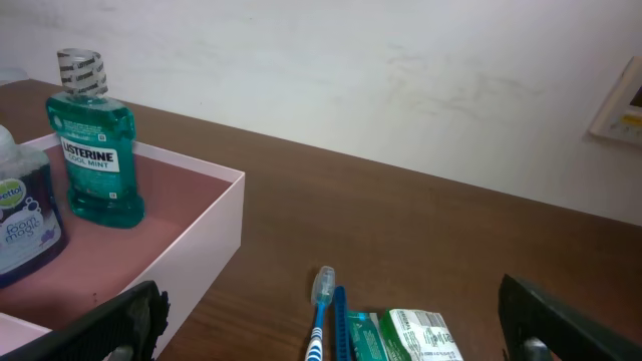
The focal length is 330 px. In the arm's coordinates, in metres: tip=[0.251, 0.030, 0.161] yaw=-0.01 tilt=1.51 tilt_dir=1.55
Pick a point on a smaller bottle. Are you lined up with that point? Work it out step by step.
Smaller bottle: at (20, 226)
Spot straight below the gripper: below the image
Gap right in the image ≈ -0.222 m
Gap up in the image ≈ 0.141 m
Image right, in the arm's axes = (cos(yaw), sin(yaw)) = (cos(-0.01), sin(-0.01)) = (1.000, -0.010)
Image up, in the arm's axes = (-sin(yaw), cos(yaw)) = (0.010, 1.000)
Move = gap right × image right + gap up × image up = -0.222 × (1.000, -0.010) + 0.141 × (0.010, 1.000) = (-0.221, 0.143) m
New position = tip + move = (0.251, 0.030) + (-0.221, 0.143) = (0.030, 0.173) m
Length of the move = √((-0.221)² + 0.143²) = 0.263 m
Lined up (within 0.02 m)? 0.263 ≥ 0.02, so no
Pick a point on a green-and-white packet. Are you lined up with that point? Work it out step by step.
Green-and-white packet: at (411, 336)
Spot straight below the gripper: below the image
Gap right in the image ≈ 0.099 m
Gap up in the image ≈ 0.101 m
Image right, in the arm's axes = (cos(yaw), sin(yaw)) = (cos(-0.01), sin(-0.01)) = (1.000, -0.010)
Image up, in the arm's axes = (-sin(yaw), cos(yaw)) = (0.010, 1.000)
Move = gap right × image right + gap up × image up = 0.099 × (1.000, -0.010) + 0.101 × (0.010, 1.000) = (0.100, 0.100) m
New position = tip + move = (0.251, 0.030) + (0.100, 0.100) = (0.351, 0.130) m
Length of the move = √(0.100² + 0.100²) = 0.141 m
Lined up (within 0.02 m)? 0.141 ≥ 0.02, so no
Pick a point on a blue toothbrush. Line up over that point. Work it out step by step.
Blue toothbrush: at (321, 311)
Spot straight below the gripper: below the image
Gap right in the image ≈ 0.032 m
Gap up in the image ≈ 0.136 m
Image right, in the arm's axes = (cos(yaw), sin(yaw)) = (cos(-0.01), sin(-0.01)) = (1.000, -0.010)
Image up, in the arm's axes = (-sin(yaw), cos(yaw)) = (0.010, 1.000)
Move = gap right × image right + gap up × image up = 0.032 × (1.000, -0.010) + 0.136 × (0.010, 1.000) = (0.033, 0.136) m
New position = tip + move = (0.251, 0.030) + (0.033, 0.136) = (0.284, 0.166) m
Length of the move = √(0.033² + 0.136²) = 0.140 m
Already lined up (within 0.02 m)? 0.140 ≥ 0.02, so no
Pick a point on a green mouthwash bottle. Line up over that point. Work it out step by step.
Green mouthwash bottle: at (95, 150)
Spot straight below the gripper: below the image
Gap right in the image ≈ -0.198 m
Gap up in the image ≈ 0.207 m
Image right, in the arm's axes = (cos(yaw), sin(yaw)) = (cos(-0.01), sin(-0.01)) = (1.000, -0.010)
Image up, in the arm's axes = (-sin(yaw), cos(yaw)) = (0.010, 1.000)
Move = gap right × image right + gap up × image up = -0.198 × (1.000, -0.010) + 0.207 × (0.010, 1.000) = (-0.196, 0.209) m
New position = tip + move = (0.251, 0.030) + (-0.196, 0.209) = (0.055, 0.239) m
Length of the move = √((-0.196)² + 0.209²) = 0.287 m
Already lined up (within 0.02 m)? 0.287 ≥ 0.02, so no
